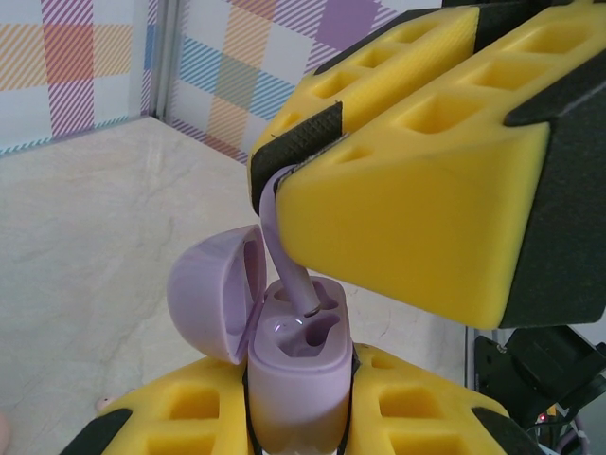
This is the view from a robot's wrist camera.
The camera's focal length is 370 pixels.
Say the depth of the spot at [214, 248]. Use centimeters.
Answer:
7.4 cm.
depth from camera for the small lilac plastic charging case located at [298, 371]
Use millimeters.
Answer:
62 mm.
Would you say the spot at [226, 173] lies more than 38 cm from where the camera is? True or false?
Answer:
True.
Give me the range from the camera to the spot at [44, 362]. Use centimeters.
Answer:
33.2 cm.
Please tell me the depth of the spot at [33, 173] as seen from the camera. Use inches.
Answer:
20.6 in.
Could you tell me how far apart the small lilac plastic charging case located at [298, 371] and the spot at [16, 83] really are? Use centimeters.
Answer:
66.7 cm.
